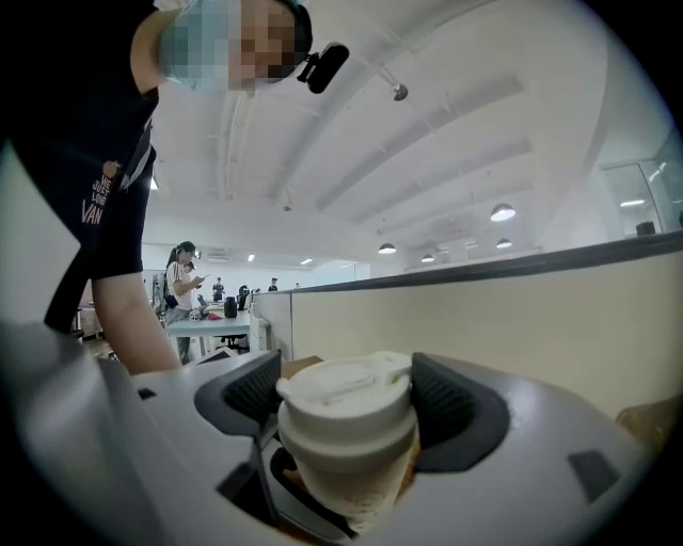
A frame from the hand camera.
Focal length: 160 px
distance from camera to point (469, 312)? As far as I can tell, point (469, 312) is 21cm from the camera.
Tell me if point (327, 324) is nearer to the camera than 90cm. yep
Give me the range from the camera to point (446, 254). Point (446, 254) lies at roughly 509cm from the camera.
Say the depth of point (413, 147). The image puts point (413, 147) at a depth of 247cm.
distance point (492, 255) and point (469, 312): distance from point (492, 255) to point (469, 312) is roughly 619cm
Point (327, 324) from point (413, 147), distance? The real-world distance between point (327, 324) and point (413, 147) is approximately 353cm.
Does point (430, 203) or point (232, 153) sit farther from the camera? Of point (430, 203) and point (232, 153), the camera is farther from point (430, 203).
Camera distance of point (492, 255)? In camera coordinates, point (492, 255) has a depth of 420cm.
